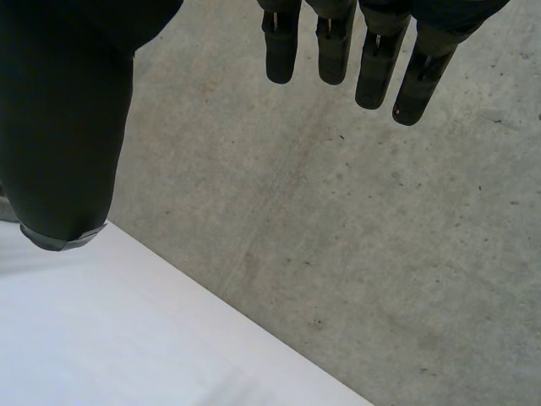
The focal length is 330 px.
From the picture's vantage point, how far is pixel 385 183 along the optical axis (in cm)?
64.1

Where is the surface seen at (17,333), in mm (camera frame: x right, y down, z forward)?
(-285, 152, 376)

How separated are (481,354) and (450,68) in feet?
1.697

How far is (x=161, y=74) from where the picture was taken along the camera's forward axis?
32.24 inches

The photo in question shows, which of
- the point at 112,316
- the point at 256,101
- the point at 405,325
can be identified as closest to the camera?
the point at 112,316

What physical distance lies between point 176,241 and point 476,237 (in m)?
0.615

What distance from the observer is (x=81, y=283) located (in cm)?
52.3

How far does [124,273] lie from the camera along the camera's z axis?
62.5cm

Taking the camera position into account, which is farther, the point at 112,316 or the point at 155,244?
the point at 155,244

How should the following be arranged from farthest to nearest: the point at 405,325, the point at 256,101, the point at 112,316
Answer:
the point at 256,101 > the point at 405,325 > the point at 112,316

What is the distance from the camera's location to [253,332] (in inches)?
25.87

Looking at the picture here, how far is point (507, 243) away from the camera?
22.46 inches

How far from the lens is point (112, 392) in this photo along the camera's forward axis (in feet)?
1.192

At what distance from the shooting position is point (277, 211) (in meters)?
0.705

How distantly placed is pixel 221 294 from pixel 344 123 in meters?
0.448

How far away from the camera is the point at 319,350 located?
0.661 metres

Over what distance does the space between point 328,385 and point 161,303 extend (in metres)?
0.339

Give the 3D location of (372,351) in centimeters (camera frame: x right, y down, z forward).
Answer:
(19.9, 28.7, 62.9)

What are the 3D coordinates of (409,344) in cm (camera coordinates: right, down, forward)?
(26.2, 26.7, 61.0)

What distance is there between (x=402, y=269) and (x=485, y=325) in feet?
0.529

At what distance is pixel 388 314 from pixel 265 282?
25.0 cm

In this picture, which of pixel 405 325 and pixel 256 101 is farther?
pixel 256 101

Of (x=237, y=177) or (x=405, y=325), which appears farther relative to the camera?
(x=237, y=177)
